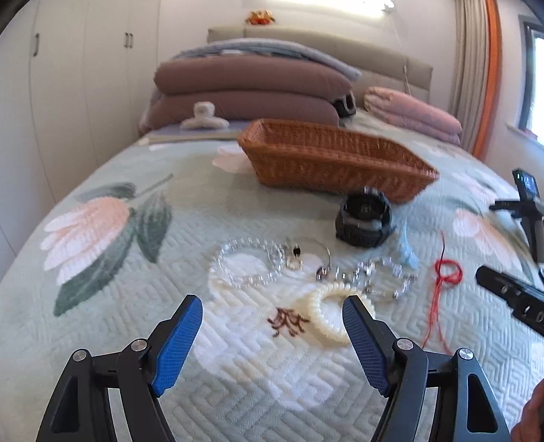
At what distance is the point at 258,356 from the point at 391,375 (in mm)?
95

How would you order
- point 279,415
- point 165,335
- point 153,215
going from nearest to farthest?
point 165,335 < point 279,415 < point 153,215

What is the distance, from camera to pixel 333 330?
0.14 metres

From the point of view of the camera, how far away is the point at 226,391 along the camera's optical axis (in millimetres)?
107

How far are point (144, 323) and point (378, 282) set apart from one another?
0.20m

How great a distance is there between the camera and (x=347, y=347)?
0.13 meters

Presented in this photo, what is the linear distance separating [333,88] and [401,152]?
0.41 m

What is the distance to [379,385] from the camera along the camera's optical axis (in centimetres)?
5.8

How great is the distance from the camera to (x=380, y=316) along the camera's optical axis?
0.509ft

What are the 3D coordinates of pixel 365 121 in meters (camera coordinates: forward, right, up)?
(1.035, 0.477, 0.523)

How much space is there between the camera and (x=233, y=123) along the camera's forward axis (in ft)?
1.99

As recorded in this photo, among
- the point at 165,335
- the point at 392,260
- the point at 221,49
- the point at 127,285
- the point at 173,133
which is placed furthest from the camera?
the point at 221,49

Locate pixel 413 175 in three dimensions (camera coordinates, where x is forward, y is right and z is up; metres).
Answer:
(0.254, 0.184, 0.063)

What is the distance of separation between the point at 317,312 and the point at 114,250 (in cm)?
20.7

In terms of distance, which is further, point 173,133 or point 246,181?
point 173,133

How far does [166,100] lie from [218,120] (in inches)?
9.74

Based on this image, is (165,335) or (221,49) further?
(221,49)

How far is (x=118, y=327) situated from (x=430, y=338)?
0.25m

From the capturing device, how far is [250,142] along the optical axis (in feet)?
0.87

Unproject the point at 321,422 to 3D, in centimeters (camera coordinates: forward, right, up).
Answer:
(9.2, 2.9, -11.6)

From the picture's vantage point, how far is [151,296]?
16.0cm

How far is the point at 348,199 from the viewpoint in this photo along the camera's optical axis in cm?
24.1

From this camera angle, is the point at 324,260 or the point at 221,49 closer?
the point at 324,260
